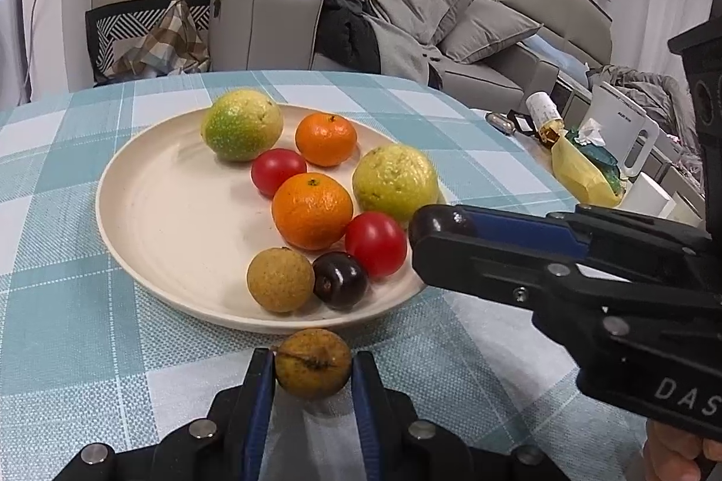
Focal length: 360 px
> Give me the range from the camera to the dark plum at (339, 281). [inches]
around 6.0 inches
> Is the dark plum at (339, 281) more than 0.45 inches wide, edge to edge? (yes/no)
yes
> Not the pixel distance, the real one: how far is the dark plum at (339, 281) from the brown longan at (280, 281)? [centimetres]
around 2.6 centimetres
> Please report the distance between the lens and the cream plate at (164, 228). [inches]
around 7.1 inches
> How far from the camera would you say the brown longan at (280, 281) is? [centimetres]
around 14.0 centimetres
